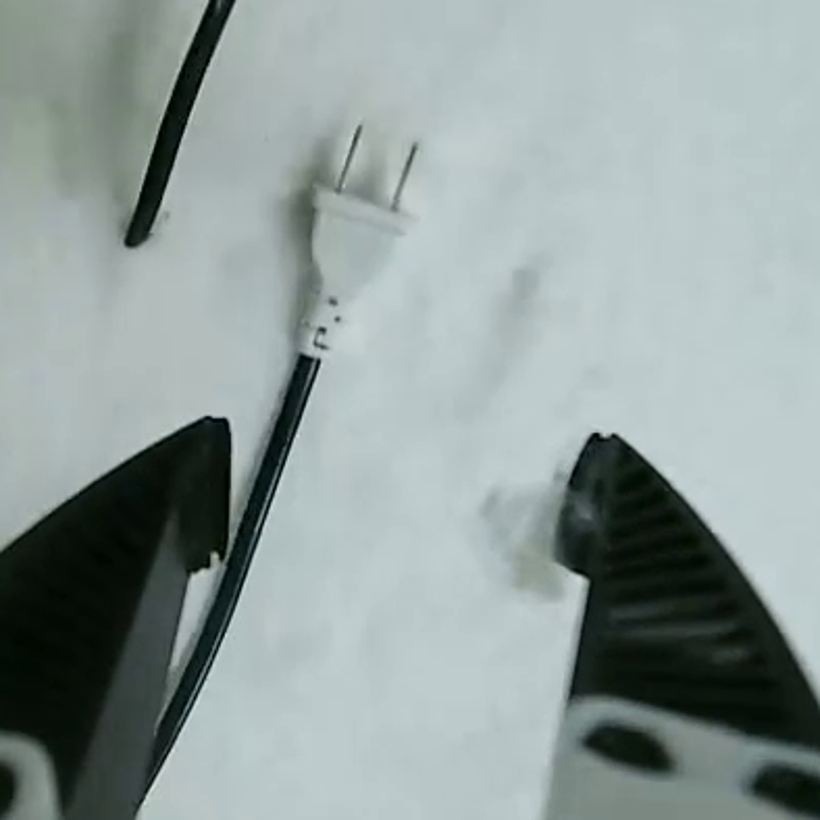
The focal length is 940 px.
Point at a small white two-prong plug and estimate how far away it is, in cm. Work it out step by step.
Location: (354, 234)
Edges: (312, 240), (392, 248)
Size in the image = sqrt((392 - 312)**2 + (248 - 240)**2) = 80 px
Real size ~ 1.9 cm
Distance from the camera = focal length * real size / size in the image = 940 * 1.9 / 80 = 22.3 cm
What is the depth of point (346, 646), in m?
0.231
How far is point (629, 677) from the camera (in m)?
0.086
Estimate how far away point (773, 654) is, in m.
0.089
